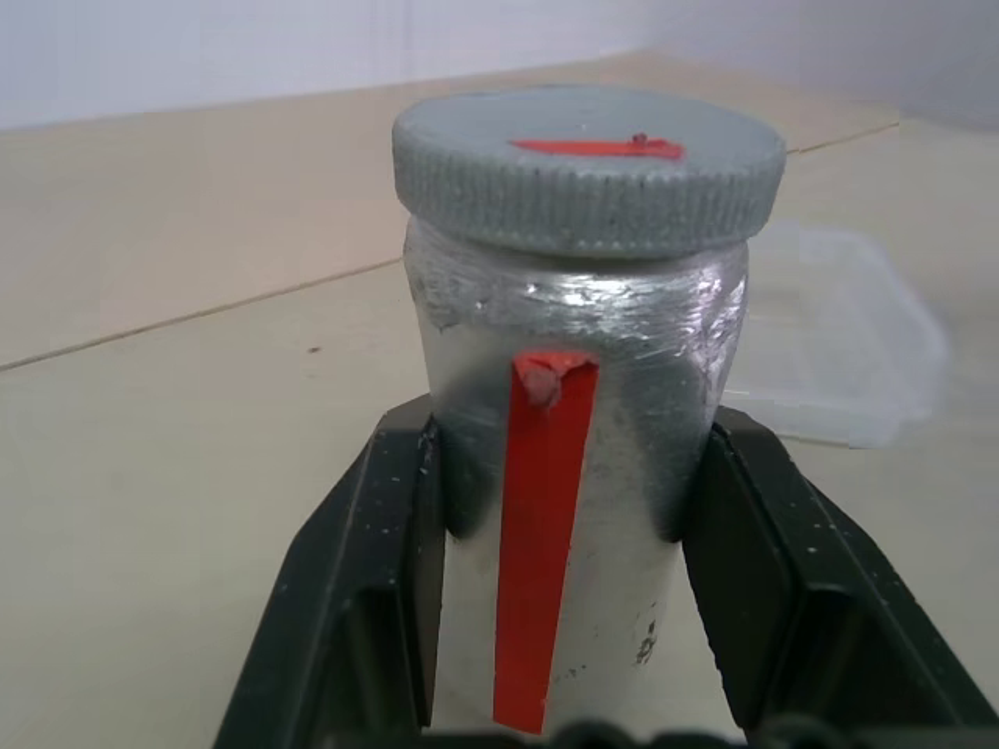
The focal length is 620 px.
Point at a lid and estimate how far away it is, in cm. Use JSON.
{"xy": [590, 186], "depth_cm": 5.9}
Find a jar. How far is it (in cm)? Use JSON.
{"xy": [584, 219], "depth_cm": 6.0}
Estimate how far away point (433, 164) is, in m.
0.06
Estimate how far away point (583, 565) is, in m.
0.08
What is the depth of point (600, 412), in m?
0.07
